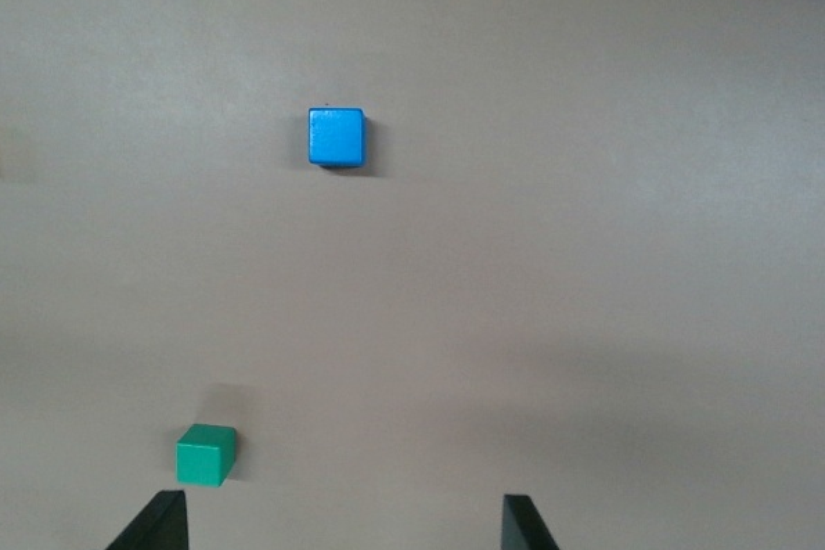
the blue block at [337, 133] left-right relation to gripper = left
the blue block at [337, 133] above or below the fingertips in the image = above
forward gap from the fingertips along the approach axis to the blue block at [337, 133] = 35.5 cm
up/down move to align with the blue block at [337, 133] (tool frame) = 18.5 cm up
